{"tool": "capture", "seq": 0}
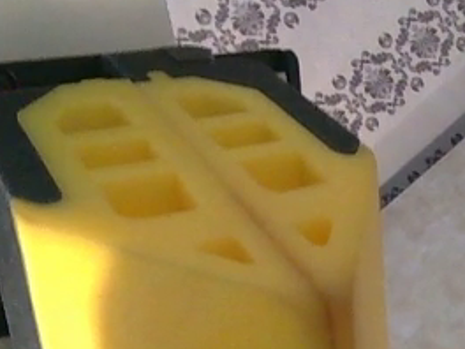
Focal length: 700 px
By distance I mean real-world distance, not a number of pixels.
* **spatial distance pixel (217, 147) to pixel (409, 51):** 25.2 inches
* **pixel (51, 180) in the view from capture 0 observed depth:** 3.5 inches
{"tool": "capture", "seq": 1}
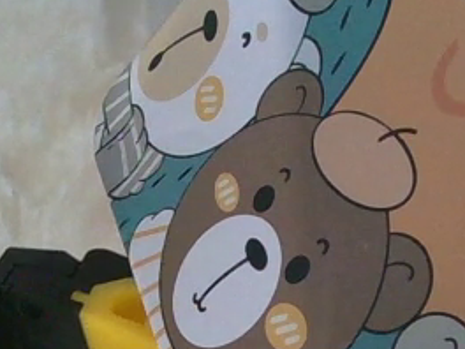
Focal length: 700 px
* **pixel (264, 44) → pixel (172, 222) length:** 1.5 inches
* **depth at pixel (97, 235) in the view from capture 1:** 11.1 inches
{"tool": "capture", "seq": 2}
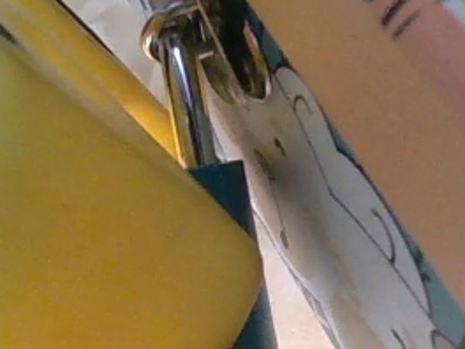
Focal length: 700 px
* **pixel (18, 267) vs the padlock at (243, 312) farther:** the padlock at (243, 312)
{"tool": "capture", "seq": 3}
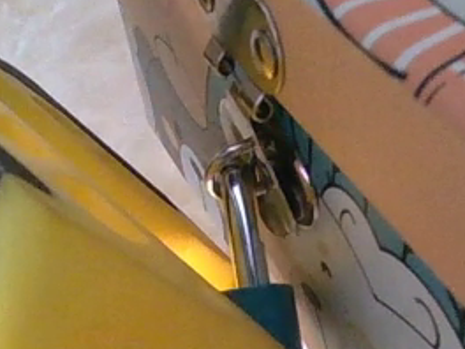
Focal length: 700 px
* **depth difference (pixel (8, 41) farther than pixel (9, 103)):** 7.9 inches
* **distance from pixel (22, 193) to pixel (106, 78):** 8.3 inches
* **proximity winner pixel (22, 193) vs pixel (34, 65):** pixel (22, 193)
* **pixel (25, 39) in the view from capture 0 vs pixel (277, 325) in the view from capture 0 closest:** pixel (277, 325) in the view from capture 0
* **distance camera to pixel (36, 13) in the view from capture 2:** 3.5 inches
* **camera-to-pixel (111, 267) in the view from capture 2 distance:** 2.4 inches
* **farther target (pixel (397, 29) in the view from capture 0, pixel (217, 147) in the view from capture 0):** pixel (397, 29) in the view from capture 0
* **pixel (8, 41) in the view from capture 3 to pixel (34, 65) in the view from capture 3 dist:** 1.1 inches
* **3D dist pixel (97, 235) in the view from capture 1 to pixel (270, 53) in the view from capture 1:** 6.7 inches
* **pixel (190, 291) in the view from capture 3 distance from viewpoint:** 2.7 inches
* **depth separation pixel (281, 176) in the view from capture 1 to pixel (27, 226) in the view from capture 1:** 8.0 inches
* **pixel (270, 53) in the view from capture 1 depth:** 5.1 inches
